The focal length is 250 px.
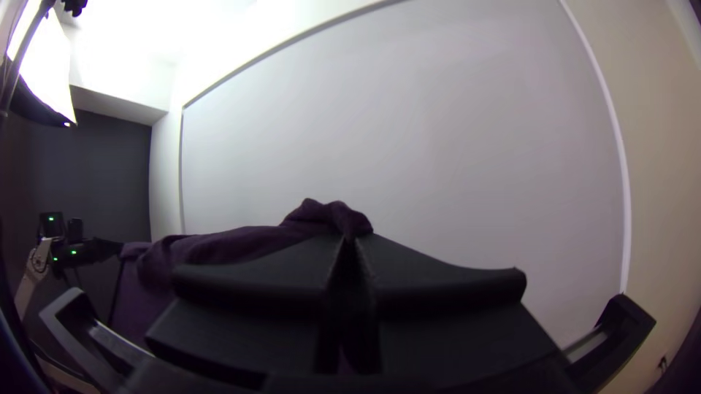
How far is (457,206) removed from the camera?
2.057 feet

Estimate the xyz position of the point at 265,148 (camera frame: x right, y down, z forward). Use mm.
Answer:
(-320, -71, 901)

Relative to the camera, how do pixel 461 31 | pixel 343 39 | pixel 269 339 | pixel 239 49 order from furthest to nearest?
pixel 239 49, pixel 343 39, pixel 461 31, pixel 269 339

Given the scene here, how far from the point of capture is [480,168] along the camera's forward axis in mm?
610

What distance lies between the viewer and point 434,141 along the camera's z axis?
66.4 centimetres

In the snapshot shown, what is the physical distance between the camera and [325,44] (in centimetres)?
82.9

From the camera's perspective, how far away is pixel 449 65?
0.651 meters

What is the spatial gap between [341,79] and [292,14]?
1.497ft

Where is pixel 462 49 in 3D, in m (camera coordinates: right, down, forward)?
(0.331, -0.350, 0.635)

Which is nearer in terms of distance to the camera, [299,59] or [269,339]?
[269,339]

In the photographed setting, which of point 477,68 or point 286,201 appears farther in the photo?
point 286,201

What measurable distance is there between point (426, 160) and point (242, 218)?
721mm

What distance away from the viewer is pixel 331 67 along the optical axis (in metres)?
0.810

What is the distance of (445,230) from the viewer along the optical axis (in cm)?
63.5

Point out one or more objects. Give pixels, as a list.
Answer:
- cloth [234, 245]

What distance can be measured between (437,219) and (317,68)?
63.7 centimetres

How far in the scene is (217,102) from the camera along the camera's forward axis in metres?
1.059

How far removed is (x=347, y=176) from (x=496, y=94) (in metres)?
0.506
